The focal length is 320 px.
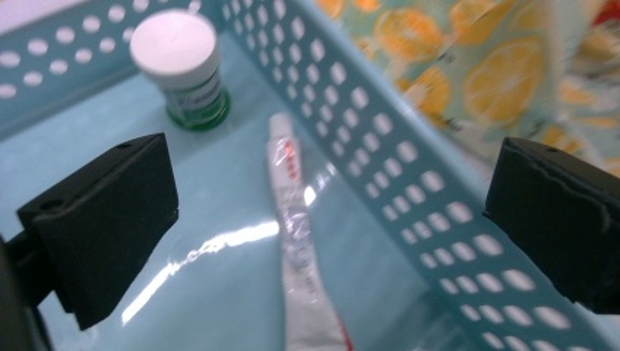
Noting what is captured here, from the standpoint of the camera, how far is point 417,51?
228 mm

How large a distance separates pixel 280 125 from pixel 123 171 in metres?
0.12

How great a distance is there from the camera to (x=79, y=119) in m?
0.20

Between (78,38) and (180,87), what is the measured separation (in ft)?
0.26

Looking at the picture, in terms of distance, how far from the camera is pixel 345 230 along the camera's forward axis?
0.593 feet

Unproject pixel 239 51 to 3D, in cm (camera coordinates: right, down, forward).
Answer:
(-4.9, -8.6, 21.9)

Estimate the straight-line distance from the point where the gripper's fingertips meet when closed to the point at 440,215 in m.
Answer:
0.06

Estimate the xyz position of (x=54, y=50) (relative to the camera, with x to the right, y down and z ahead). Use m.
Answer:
(-0.143, -0.070, 0.177)

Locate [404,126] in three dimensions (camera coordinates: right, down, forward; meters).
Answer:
(0.035, -0.018, 0.119)

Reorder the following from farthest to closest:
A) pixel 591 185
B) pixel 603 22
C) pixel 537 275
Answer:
pixel 603 22, pixel 537 275, pixel 591 185

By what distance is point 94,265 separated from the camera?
60 mm

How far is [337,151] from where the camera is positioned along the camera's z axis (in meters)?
0.18

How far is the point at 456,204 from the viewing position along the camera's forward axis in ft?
0.38

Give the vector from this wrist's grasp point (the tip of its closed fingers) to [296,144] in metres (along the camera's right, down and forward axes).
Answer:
(-0.012, -0.013, 0.069)

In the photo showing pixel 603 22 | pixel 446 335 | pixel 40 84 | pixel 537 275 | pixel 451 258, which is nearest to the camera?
pixel 537 275

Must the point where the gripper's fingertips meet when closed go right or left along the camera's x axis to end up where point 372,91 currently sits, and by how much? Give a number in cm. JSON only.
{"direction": "right", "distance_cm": 2.0}

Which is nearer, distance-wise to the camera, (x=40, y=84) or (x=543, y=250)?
(x=543, y=250)

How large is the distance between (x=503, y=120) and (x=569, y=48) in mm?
45

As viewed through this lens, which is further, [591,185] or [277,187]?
[277,187]

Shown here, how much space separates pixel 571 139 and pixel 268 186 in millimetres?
165

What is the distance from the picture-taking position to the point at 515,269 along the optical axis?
0.358 feet

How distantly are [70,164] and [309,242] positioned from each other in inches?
5.84

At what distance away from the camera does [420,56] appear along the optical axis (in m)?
0.23

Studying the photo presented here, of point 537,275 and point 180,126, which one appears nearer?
point 537,275

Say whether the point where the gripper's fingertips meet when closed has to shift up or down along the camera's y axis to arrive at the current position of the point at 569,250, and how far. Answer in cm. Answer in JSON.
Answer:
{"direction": "down", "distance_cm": 2.0}

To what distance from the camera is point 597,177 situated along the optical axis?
6.4 cm

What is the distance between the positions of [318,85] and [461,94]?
0.10m
